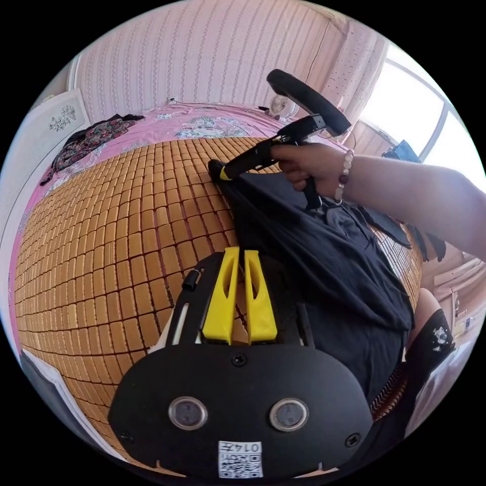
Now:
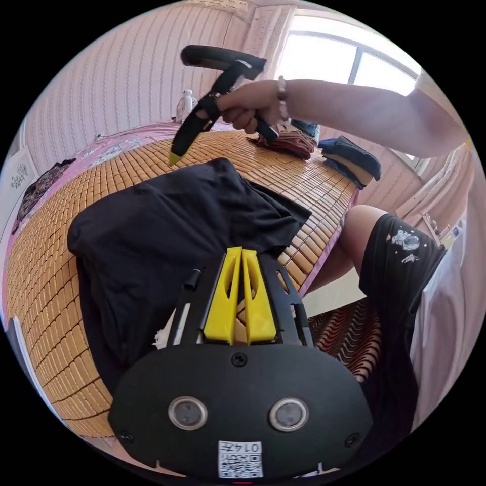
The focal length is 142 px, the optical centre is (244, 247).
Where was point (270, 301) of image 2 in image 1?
on the gripper
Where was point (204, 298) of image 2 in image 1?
on the gripper
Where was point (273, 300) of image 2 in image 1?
on the gripper
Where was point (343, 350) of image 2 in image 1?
[381, 393]
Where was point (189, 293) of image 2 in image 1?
on the gripper
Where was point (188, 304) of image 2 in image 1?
on the gripper
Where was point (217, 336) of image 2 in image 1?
on the gripper
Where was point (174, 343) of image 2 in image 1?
on the gripper
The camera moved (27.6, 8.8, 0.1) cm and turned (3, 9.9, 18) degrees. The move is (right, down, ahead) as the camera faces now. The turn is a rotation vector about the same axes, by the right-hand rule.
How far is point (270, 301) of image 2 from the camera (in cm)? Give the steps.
Match in image 1: it moves with the camera, so can't triangulate
Estimated depth ≈ 7.6 cm
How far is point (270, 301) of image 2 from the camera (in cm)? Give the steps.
Match in image 1: it moves with the camera, so can't triangulate
Estimated depth ≈ 7.5 cm
